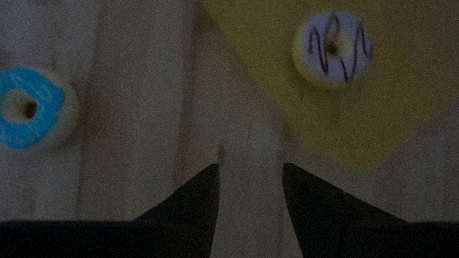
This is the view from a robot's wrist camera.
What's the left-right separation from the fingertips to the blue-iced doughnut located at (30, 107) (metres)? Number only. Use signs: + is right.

-0.203

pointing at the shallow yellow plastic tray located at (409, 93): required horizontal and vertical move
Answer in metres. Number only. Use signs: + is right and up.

+0.197, +0.005

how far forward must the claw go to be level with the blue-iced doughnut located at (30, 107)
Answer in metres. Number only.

0.117

